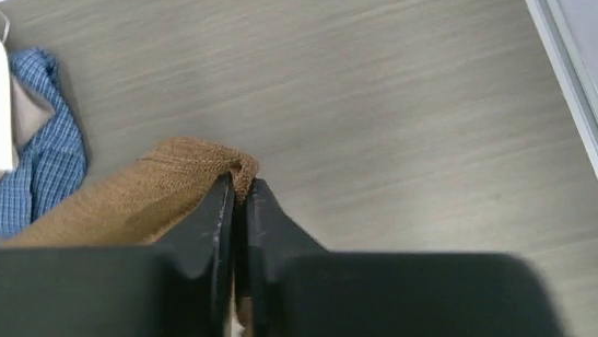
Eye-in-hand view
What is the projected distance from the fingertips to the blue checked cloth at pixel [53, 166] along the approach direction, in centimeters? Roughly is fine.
17 cm

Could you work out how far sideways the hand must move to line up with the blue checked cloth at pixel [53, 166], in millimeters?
200 mm left

